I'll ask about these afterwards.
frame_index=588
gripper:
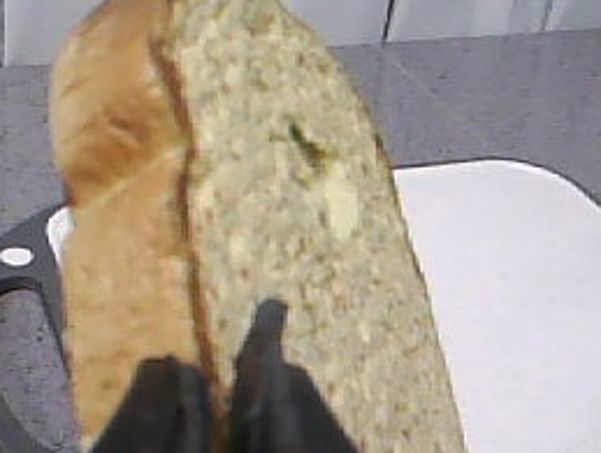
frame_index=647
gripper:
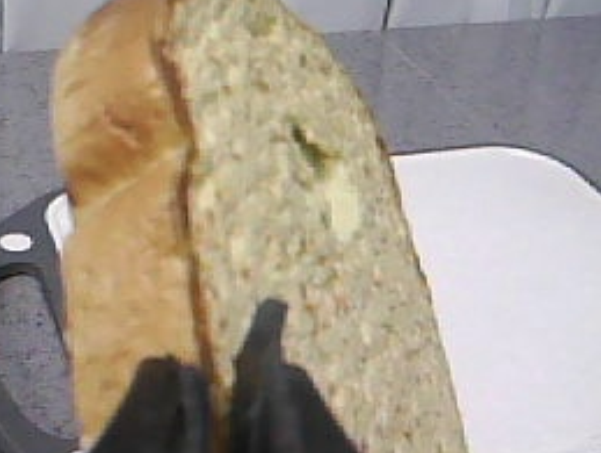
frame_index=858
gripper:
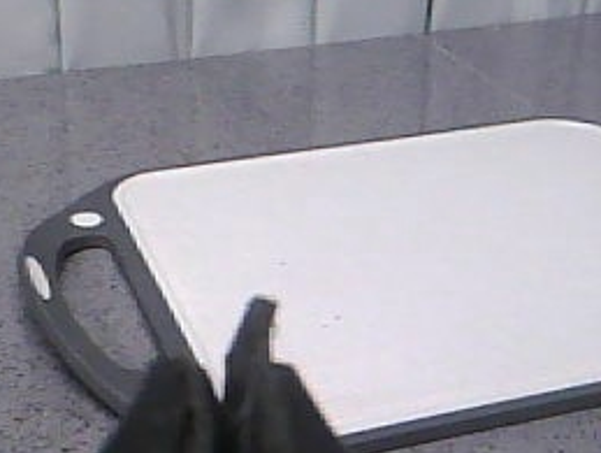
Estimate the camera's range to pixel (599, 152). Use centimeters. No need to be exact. 65 cm.
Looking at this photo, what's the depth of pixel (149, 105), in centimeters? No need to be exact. 71 cm.
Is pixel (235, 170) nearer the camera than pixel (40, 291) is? Nope.
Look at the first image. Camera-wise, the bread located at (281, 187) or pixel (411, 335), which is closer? The bread located at (281, 187).
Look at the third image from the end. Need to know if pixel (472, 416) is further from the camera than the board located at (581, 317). Nope.
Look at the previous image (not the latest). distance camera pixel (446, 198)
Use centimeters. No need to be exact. 62 cm.
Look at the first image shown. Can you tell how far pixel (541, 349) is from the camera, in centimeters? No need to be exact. 52 cm.
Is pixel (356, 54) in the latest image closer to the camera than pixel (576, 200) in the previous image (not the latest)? Nope.
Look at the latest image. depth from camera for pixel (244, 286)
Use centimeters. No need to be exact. 51 cm.
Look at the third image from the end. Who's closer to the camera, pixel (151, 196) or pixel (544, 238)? Pixel (151, 196).
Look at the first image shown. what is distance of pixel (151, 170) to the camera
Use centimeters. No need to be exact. 14 cm.
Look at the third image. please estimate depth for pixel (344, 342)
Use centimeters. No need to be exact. 47 cm.
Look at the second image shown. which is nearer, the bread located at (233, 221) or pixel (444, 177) The bread located at (233, 221).
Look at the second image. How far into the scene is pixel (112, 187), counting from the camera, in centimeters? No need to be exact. 14 cm.
